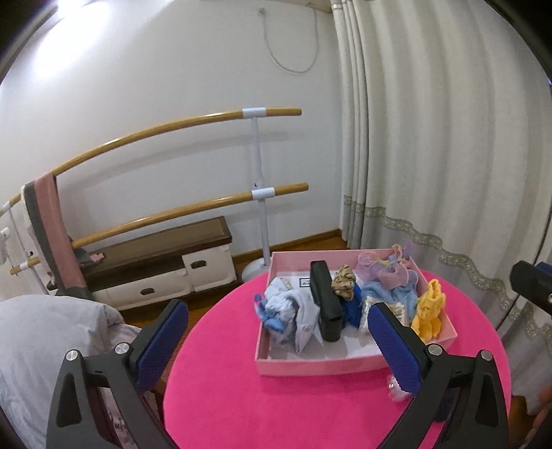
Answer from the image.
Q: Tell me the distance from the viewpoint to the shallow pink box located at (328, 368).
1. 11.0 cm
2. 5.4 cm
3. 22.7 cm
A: 3. 22.7 cm
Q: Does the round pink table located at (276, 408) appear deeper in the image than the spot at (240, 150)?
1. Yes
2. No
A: 2. No
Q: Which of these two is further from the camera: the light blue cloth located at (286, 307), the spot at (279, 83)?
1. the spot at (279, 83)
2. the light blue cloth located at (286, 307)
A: 1. the spot at (279, 83)
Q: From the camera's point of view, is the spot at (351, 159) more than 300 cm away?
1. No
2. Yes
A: 1. No
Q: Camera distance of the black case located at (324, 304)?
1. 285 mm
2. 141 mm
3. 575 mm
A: 1. 285 mm
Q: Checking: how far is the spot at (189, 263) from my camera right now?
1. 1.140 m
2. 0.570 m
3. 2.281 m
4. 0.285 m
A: 1. 1.140 m
